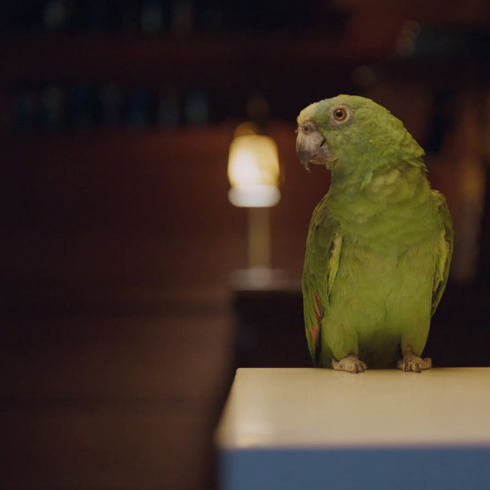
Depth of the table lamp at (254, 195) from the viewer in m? about 2.88 metres
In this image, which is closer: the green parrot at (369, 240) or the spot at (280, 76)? the green parrot at (369, 240)
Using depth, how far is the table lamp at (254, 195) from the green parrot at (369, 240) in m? about 1.66 metres
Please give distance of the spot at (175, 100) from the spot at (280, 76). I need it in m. about 0.29 metres
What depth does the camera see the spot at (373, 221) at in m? about 1.25 metres
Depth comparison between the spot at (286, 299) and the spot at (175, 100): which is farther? the spot at (175, 100)
